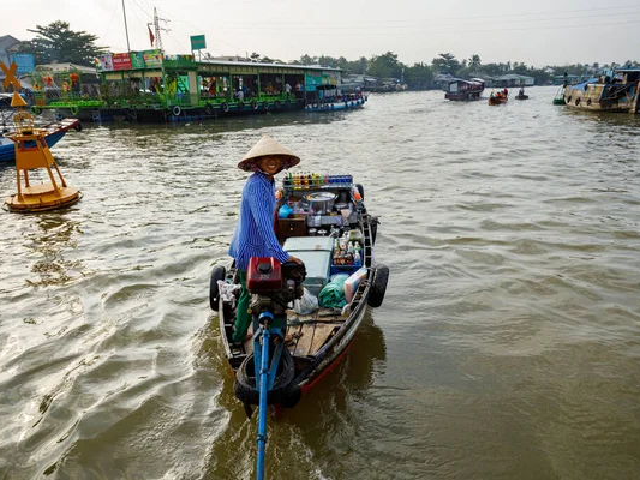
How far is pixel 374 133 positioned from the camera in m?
28.8

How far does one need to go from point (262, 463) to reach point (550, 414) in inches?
134

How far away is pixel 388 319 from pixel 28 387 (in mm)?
4738

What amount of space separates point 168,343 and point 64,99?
39.2m

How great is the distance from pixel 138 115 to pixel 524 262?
32984 millimetres

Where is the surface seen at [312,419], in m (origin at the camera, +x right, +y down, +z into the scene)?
(-0.08, 1.86, 4.54)

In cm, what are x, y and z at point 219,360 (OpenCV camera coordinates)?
(-128, 153, 552)

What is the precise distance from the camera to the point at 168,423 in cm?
456

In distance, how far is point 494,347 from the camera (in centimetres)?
596

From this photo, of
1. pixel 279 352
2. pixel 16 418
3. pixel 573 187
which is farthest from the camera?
pixel 573 187

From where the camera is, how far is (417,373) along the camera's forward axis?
214 inches

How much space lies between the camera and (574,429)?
179 inches

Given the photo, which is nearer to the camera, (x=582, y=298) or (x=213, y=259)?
(x=582, y=298)

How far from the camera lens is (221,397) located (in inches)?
193

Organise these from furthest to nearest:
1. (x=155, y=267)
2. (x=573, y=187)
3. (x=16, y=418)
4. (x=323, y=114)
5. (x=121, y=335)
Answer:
(x=323, y=114), (x=573, y=187), (x=155, y=267), (x=121, y=335), (x=16, y=418)

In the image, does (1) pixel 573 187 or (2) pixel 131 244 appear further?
(1) pixel 573 187

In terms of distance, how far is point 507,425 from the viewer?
460cm

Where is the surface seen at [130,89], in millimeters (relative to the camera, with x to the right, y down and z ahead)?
(-15561, -12359, 35650)

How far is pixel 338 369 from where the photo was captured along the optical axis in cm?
535

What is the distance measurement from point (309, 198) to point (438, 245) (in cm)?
304

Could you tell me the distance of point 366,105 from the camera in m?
60.6

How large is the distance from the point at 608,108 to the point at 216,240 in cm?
3785

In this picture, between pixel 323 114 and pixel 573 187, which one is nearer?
pixel 573 187
